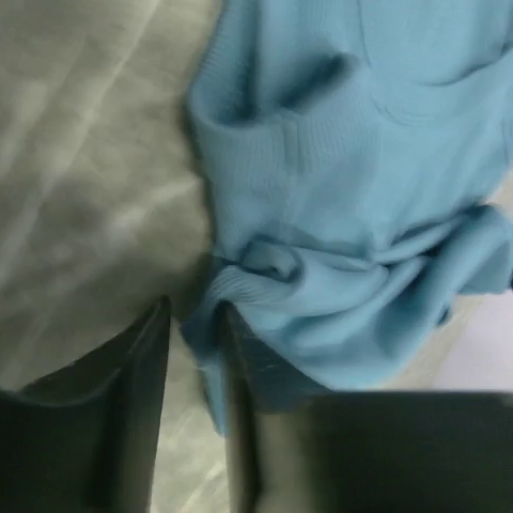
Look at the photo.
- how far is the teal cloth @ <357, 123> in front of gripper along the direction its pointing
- Looks like 3.8 centimetres.
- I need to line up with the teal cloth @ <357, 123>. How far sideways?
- Around 5.3 centimetres right.
